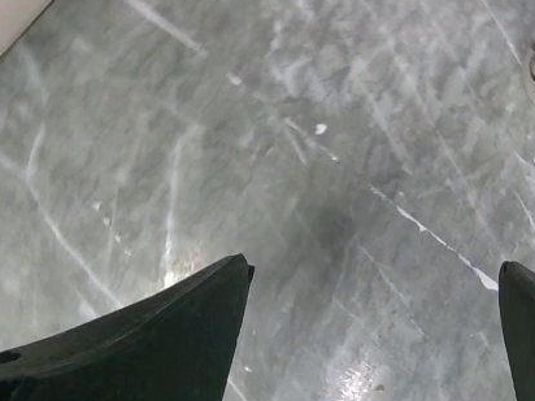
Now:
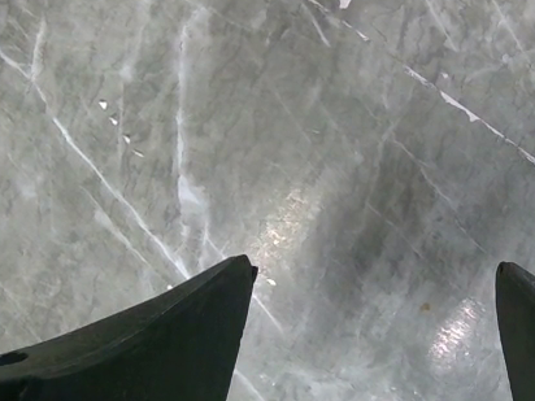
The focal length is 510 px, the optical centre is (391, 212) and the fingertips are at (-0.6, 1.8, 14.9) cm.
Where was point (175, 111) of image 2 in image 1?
[166, 214]
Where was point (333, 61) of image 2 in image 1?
[309, 177]
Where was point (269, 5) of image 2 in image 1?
[256, 127]
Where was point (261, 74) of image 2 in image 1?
[246, 185]
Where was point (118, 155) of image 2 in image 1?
[107, 252]
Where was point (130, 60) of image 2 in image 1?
[126, 166]
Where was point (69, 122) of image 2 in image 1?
[60, 220]
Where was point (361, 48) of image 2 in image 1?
[333, 167]
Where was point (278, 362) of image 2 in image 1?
out of view
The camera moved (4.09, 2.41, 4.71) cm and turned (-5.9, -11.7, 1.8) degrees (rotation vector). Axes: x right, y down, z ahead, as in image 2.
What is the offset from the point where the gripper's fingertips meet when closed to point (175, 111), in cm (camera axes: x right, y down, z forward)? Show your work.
In image 1: (166, 214)
Lens distortion: small
Without the rotation = (166, 214) rotated by (5.9, 11.7, -1.8) degrees = (280, 168)
Parallax in x = 280 - 175 = 105 px
Pixels from centre = 280 - 391 = -111 px
Depth = (focal length · move right - pixels from centre · move ahead) / parallax = (510 · 4.09 - (-111) · 4.71) / 105 = (2085.9 - (-522.81)) / 105 = 2608.71 / 105 = 24.8 cm
Right of the camera = (x - centre x) · depth / focal length = (175 - 391) · 24.8 / 510 = -10.5 cm
Down from the camera = (y - centre y) · depth / focal length = (111 - 212) · 24.8 / 510 = -4.9 cm
Offset = (right, down, depth) - fingertips = (-10.5, -4.9, 24.8) - (-0.6, 1.8, 14.9) = (-9.9, -6.7, 9.9) cm
Would closing now pinch that exact spot? no
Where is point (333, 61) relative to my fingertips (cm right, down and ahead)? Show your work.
In image 1: (309, 177)
Lens distortion: small
Without the rotation = (309, 177) rotated by (5.9, 11.7, -1.8) degrees = (412, 125)
Parallax in x = 412 - 333 = 79 px
Pixels from centre = 412 - 391 = 21 px
Depth = (focal length · move right - pixels from centre · move ahead) / parallax = (510 · 4.09 - 21 · 4.71) / 79 = (2085.9 - 98.91) / 79 = 1986.99 / 79 = 25.2 cm
Right of the camera = (x - centre x) · depth / focal length = (333 - 391) · 25.2 / 510 = -2.9 cm
Down from the camera = (y - centre y) · depth / focal length = (61 - 212) · 25.2 / 510 = -7.5 cm
Offset = (right, down, depth) - fingertips = (-2.9, -7.5, 25.2) - (-0.6, 1.8, 14.9) = (-2.3, -9.3, 10.3) cm
Would closing now pinch that exact spot? no
